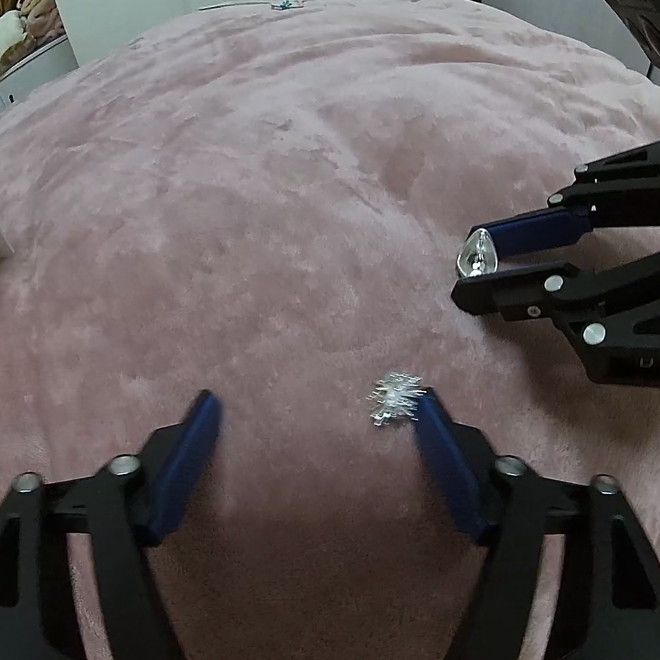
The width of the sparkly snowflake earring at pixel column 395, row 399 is 1.8 centimeters.
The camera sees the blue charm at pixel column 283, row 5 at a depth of 36.5 centimeters.
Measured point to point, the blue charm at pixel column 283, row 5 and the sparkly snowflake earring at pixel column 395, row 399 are 51.8 centimeters apart.
